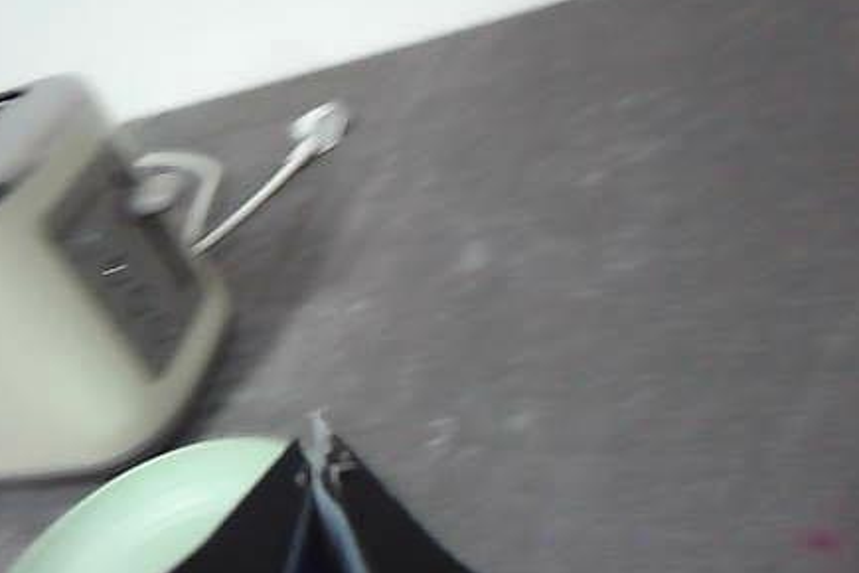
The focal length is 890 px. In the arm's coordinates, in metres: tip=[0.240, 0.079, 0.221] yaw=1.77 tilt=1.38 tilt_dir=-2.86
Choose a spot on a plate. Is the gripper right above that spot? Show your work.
Plate: pixel (137, 552)
Going straight down, the gripper lands: below the image
Gap right in the image ≈ -0.167 m
Gap up in the image ≈ 0.192 m
Image right, in the arm's axes = (cos(yaw), sin(yaw)) = (cos(1.77), sin(1.77)) = (-0.198, 0.980)
Image up, in the arm's axes = (-sin(yaw), cos(yaw)) = (-0.980, -0.198)
Move = gap right × image right + gap up × image up = -0.167 × (-0.198, 0.980) + 0.192 × (-0.980, -0.198) = (-0.155, -0.202) m
Target = tip + move = (0.240, 0.079) + (-0.155, -0.202) = (0.085, -0.123) m
Distance to move = √((-0.155)² + (-0.202)²) = 0.255 m
Lined up (within 0.02 m)? 0.255 ≥ 0.02, so no
